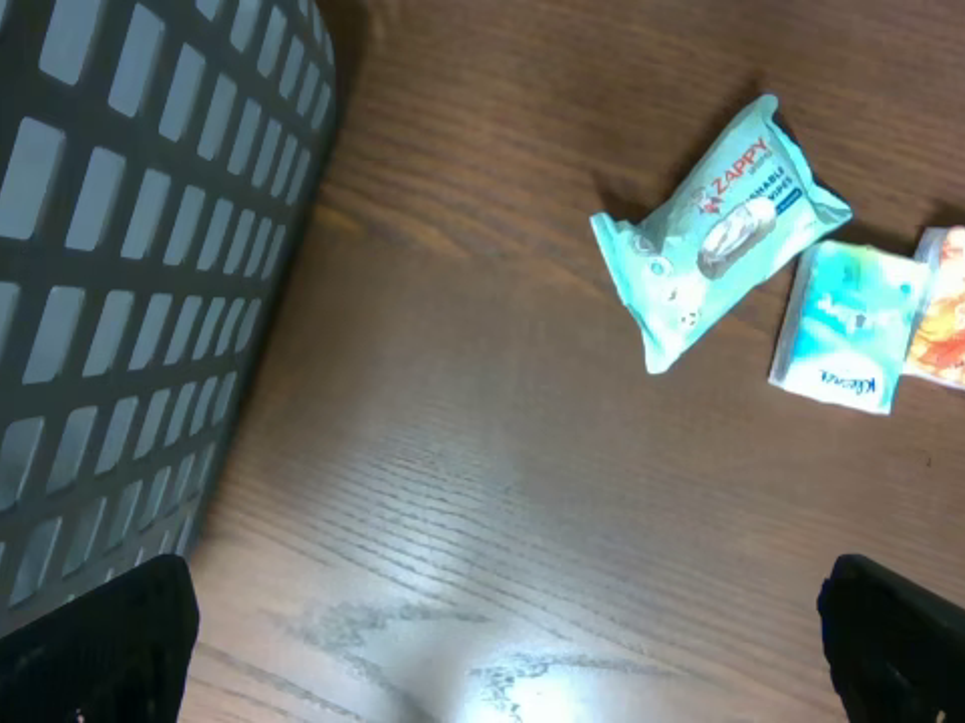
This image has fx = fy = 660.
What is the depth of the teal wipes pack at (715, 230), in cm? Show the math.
True size ≈ 10.4 cm
Edge pixels: (621, 298), (809, 164)
Size in pixels = √((809 - 621)² + (298 - 164)²) = 231 px
Depth = focal length · true size / size in pixels = 660 · 10.4 / 231 = 29.7 cm
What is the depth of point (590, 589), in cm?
34.6
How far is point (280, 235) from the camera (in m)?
0.304
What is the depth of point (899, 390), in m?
0.330
